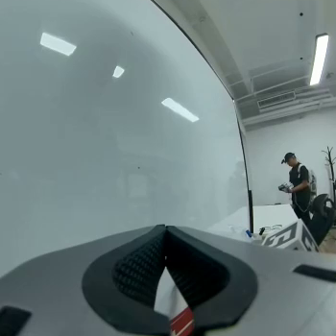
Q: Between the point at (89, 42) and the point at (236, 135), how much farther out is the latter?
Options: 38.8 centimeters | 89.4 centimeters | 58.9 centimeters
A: 58.9 centimeters
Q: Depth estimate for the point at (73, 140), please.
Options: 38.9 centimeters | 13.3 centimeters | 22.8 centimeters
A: 13.3 centimeters
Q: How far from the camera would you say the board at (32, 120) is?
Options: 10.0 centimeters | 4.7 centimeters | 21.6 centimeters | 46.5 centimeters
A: 10.0 centimeters
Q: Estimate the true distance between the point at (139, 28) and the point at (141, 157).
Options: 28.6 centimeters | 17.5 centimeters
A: 28.6 centimeters
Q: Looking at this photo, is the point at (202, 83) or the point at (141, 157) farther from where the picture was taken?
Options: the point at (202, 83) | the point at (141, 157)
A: the point at (202, 83)
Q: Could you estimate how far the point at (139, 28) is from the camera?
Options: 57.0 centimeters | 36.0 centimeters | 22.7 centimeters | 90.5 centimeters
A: 22.7 centimeters
